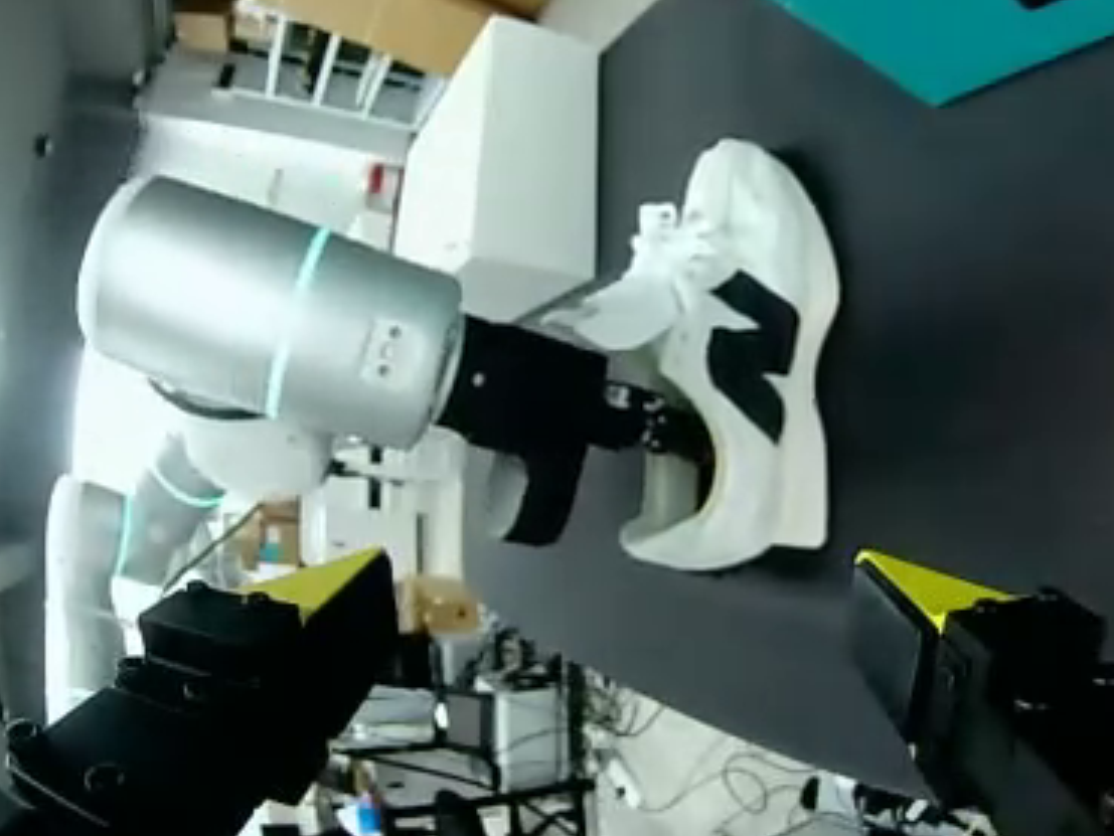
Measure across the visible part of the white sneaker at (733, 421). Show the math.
Real span ~ 21.3 cm
Endpoints: (679, 219), (768, 548)
Span in the image = sqrt((768 - 679)**2 + (548 - 219)**2) = 341 px
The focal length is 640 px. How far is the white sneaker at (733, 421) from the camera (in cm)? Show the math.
Distance = focal length * real span / span in the image = 640 * 21.3 / 341 = 40.0 cm
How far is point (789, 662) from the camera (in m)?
0.38
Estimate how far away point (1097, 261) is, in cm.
24.9
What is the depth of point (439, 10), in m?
3.10
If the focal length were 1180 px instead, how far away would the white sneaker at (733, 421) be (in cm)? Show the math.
Distance = focal length * real span / span in the image = 1180 * 21.3 / 341 = 73.7 cm
